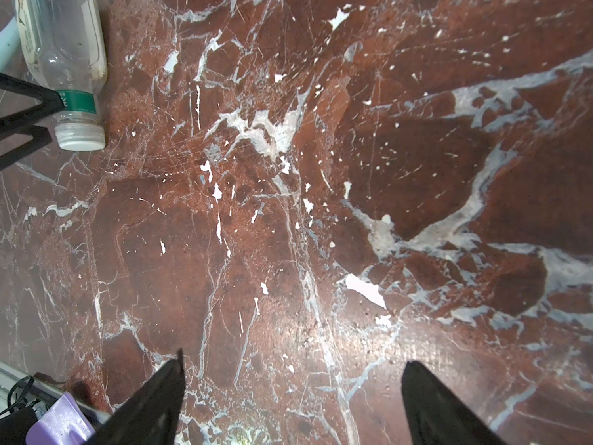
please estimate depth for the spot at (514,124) 13.0 cm
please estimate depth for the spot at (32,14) 22.6 cm
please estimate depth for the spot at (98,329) 30.9 cm
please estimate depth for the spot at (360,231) 16.5 cm
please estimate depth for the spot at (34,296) 39.2 cm
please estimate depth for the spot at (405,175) 15.2 cm
